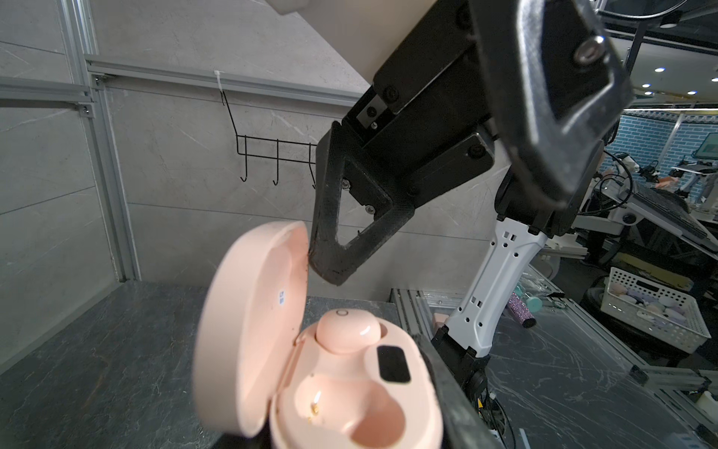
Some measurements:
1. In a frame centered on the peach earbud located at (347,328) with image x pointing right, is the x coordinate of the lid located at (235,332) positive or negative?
negative
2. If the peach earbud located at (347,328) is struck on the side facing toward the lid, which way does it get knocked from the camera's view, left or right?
right
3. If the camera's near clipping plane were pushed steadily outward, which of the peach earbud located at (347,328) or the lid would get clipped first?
the lid
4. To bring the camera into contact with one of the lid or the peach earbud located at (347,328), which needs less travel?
the lid
